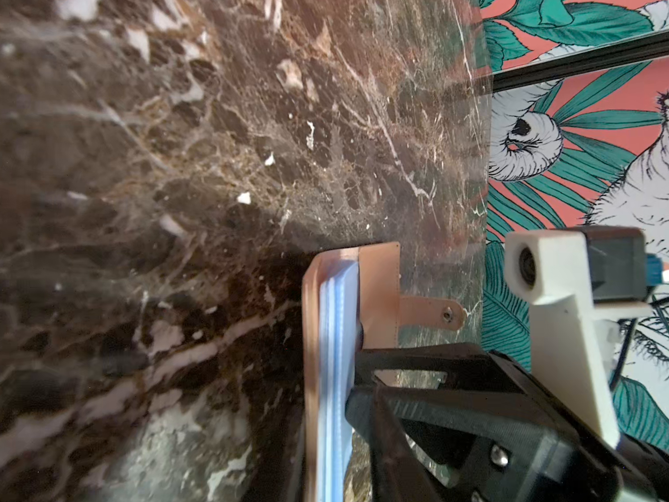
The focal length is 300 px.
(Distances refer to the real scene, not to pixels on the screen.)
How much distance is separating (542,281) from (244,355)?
5.20 inches

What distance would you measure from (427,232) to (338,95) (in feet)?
0.584

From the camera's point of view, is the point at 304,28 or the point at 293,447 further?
the point at 304,28

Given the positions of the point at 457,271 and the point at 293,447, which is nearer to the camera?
the point at 293,447

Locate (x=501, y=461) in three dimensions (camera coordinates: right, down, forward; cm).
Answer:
(6.8, 8.1, 12.6)

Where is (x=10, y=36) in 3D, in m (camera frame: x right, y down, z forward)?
(-0.069, -0.043, 0.062)

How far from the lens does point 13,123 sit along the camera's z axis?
6.3 centimetres

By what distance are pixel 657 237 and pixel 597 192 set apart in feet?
0.393

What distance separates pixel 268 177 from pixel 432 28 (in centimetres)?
27.8

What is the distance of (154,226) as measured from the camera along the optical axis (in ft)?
0.290

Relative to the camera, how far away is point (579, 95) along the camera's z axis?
637 mm

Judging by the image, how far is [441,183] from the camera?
0.339m

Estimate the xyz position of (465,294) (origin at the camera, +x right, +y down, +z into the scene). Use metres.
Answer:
(0.204, 0.062, 0.472)

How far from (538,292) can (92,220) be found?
0.168 meters

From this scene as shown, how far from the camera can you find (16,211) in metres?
0.065

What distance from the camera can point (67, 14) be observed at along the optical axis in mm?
69

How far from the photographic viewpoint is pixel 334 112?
6.34 inches

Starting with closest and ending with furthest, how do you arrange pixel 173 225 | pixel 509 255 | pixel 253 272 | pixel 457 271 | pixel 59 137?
pixel 59 137 < pixel 173 225 < pixel 253 272 < pixel 509 255 < pixel 457 271

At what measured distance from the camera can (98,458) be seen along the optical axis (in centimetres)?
8.0

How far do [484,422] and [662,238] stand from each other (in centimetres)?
69.2

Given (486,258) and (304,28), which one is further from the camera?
(486,258)

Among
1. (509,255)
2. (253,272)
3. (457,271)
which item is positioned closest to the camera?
(253,272)

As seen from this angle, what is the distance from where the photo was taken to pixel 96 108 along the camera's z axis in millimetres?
75
